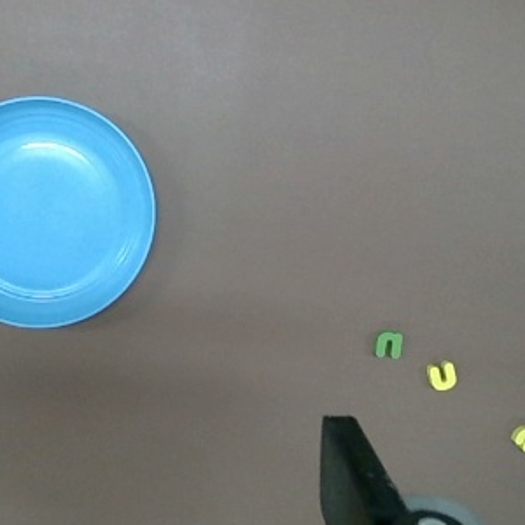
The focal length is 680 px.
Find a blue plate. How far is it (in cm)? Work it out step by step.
Location: (39, 214)
Endpoints: (38, 97), (38, 326)
Apparent size = 326 - 97 = 229 px
Physical size ≈ 19.8 cm
Depth = focal length * physical size / apparent size = 680 * 19.8 / 229 = 58.8 cm
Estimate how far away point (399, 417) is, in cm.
62.8
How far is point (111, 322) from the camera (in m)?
0.61
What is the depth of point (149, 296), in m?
0.61
